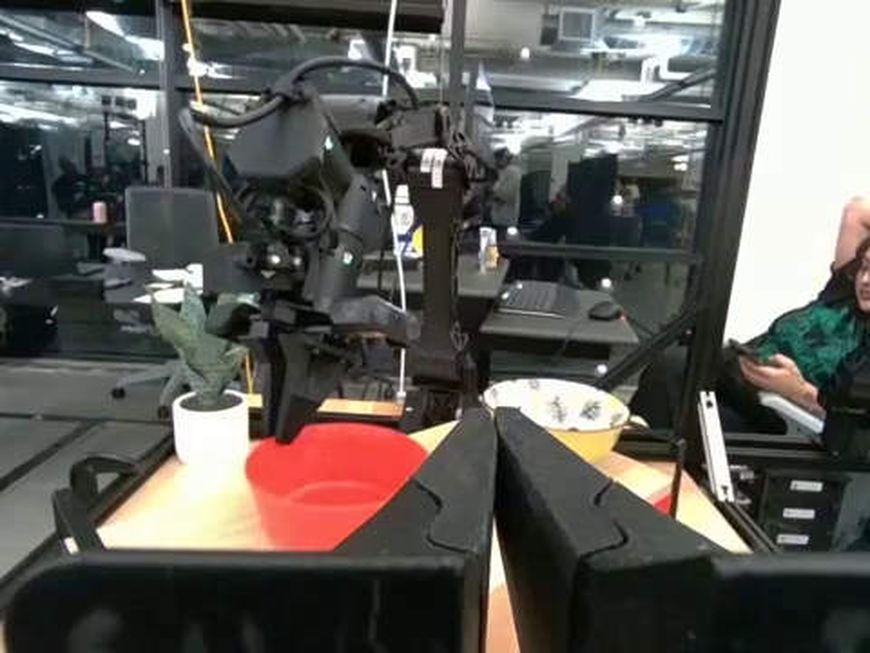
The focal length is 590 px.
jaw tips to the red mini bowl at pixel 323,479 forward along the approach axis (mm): 271
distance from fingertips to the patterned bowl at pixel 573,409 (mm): 442
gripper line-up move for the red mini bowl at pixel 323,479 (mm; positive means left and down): (+97, +193)
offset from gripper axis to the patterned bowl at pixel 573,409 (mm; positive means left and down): (-110, +192)
